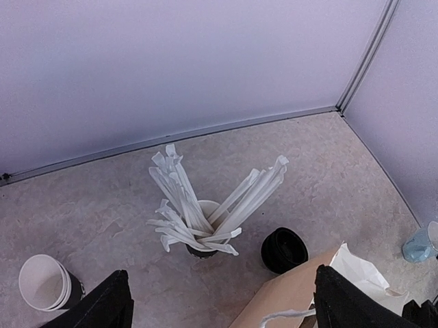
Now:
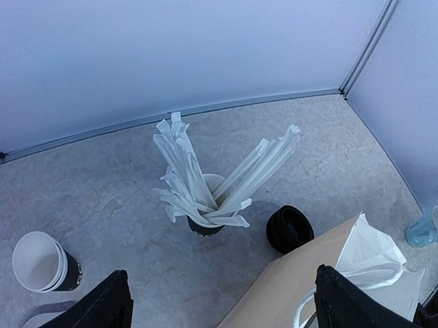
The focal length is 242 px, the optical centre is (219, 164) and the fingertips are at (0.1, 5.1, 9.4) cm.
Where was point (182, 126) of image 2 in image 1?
[176, 158]
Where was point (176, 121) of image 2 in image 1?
[171, 153]
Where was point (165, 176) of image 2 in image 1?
[160, 209]
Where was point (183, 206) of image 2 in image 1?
[177, 234]
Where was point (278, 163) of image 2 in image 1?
[268, 192]
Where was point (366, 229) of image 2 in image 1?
[349, 257]
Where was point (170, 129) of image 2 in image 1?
[164, 161]
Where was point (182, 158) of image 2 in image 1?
[176, 189]
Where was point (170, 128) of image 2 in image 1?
[165, 160]
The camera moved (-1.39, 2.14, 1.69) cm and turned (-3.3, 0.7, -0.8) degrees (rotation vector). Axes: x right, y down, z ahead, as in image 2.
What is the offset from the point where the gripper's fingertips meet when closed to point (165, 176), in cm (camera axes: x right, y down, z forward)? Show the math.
Same point in image 1: (160, 209)
Lens distortion: too large to triangulate
Depth by eye ≈ 23.8 cm
Right of the camera = (x - centre x) * depth / focal length = (165 - 219) * 23.8 / 242 = -5.3 cm
Down from the camera = (y - centre y) * depth / focal length = (176 - 164) * 23.8 / 242 = 1.2 cm
Offset = (right, down, depth) - fingertips = (-5.3, 1.2, 23.8) - (0.1, 5.1, 9.4) = (-5.4, -3.9, 14.4) cm
Would closing now pinch that exact spot? no
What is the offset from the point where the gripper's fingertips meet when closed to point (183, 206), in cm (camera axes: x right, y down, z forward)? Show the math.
Same point in image 1: (177, 234)
Lens distortion: too large to triangulate
Depth by eye ≈ 26.6 cm
Right of the camera = (x - centre x) * depth / focal length = (183 - 219) * 26.6 / 242 = -4.0 cm
Down from the camera = (y - centre y) * depth / focal length = (206 - 164) * 26.6 / 242 = 4.6 cm
Offset = (right, down, depth) - fingertips = (-4.0, 4.6, 26.6) - (0.1, 5.1, 9.4) = (-4.1, -0.5, 17.2) cm
Would closing now pinch that exact spot? no
